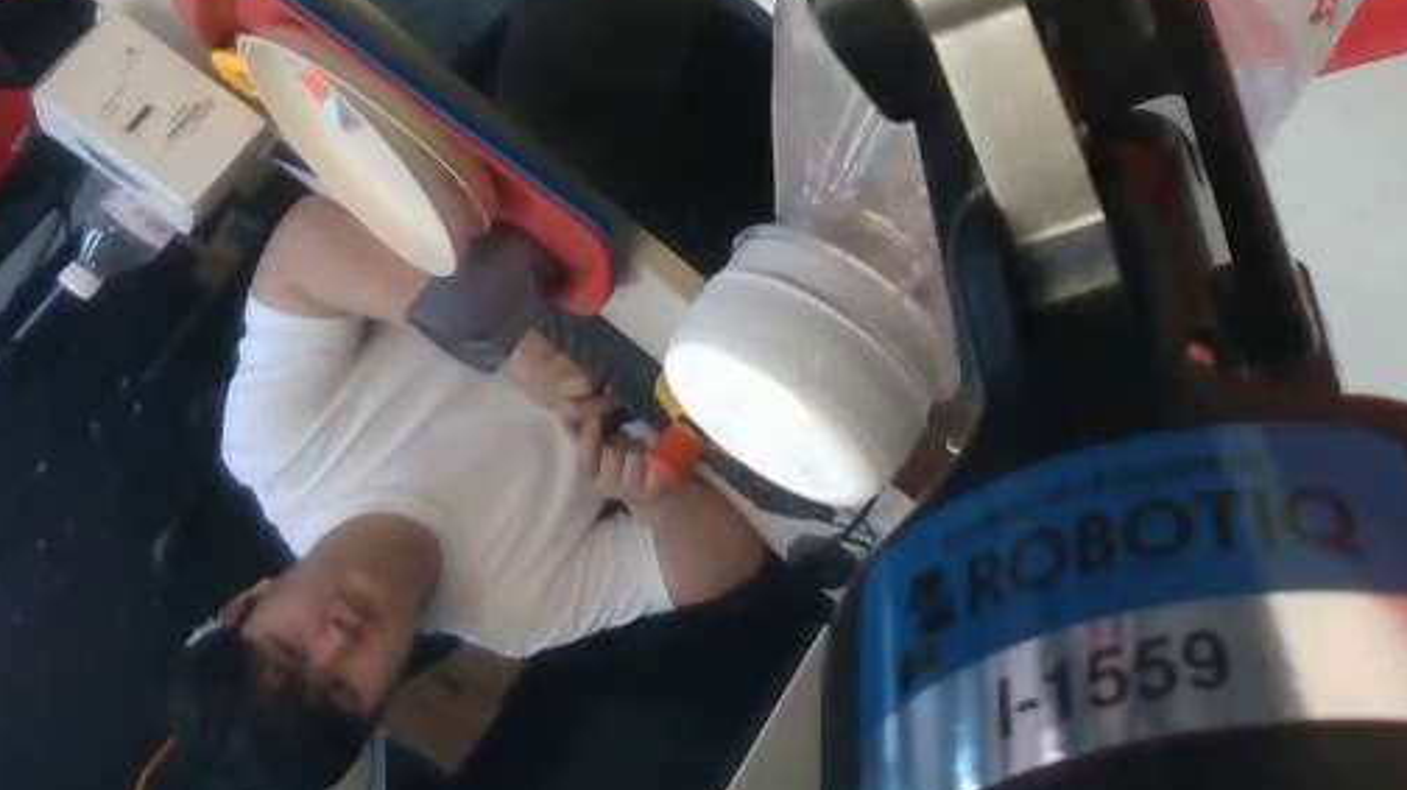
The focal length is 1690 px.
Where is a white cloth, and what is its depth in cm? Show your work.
Position in the image: (353, 417)
Opposite edges: (238, 373), (659, 610)
Span in pixels = √((659 − 238)² + (610 − 373)²) = 483 px
Physical span ≈ 52.9 cm
Depth = focal length × physical span / span in pixels = 1690 × 52.9 / 483 = 185.1 cm
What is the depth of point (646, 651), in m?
3.264
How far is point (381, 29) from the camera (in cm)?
119.6
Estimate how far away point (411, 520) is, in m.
1.876
